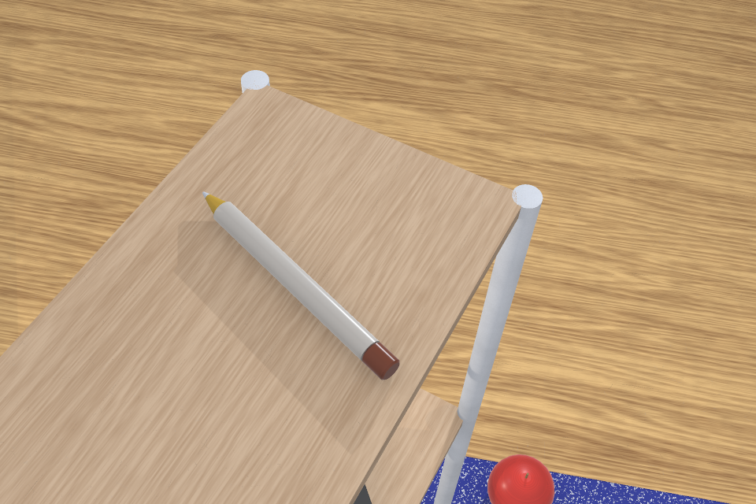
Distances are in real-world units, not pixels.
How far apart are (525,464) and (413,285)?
0.553m

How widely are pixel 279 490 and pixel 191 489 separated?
0.039 metres

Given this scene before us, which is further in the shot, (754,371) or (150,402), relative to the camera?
(754,371)

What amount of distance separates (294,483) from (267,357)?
66mm

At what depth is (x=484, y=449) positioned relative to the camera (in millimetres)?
1812

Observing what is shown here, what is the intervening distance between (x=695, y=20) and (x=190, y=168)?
2.494 m

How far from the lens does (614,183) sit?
2.247 m

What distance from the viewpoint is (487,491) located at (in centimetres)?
95.5

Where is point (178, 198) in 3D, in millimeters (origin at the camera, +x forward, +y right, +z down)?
(477, -111, -30)

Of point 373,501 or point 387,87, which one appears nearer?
point 373,501

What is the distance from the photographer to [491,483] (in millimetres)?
945

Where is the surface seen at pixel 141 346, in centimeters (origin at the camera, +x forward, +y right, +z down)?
(42.3, -11.6, 4.7)

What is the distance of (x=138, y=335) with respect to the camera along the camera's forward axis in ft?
1.399

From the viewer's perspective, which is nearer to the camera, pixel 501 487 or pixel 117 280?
pixel 117 280

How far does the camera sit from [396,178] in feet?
1.608

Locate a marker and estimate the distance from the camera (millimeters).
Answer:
(305,288), 430 millimeters

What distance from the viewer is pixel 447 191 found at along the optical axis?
486 mm

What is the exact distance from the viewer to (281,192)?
48.2 centimetres
